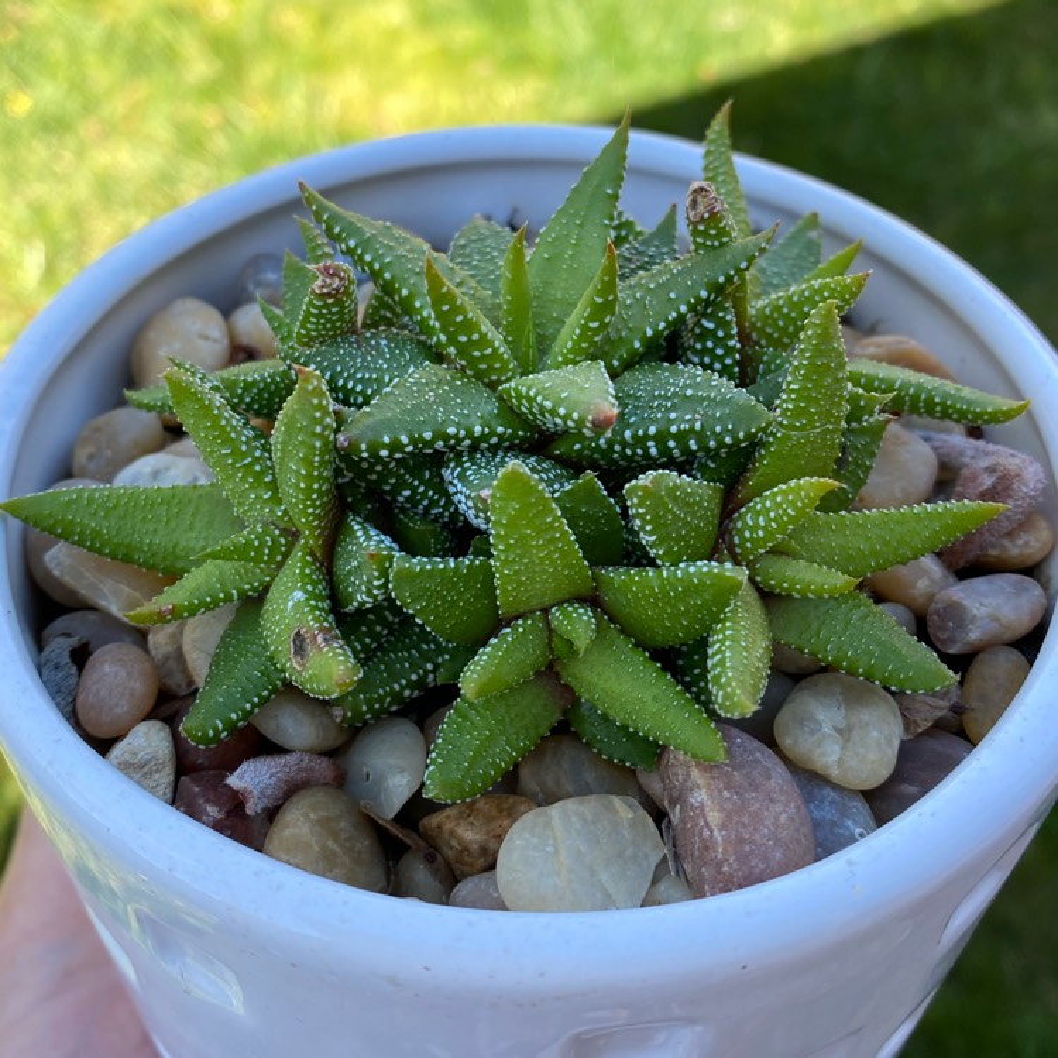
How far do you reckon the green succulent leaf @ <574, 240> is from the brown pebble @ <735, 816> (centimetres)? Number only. 7
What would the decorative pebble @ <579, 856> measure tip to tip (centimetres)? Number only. 2
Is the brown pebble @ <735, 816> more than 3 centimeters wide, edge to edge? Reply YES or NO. NO
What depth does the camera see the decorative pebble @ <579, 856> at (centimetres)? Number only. 19
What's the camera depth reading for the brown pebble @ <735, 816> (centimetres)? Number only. 19
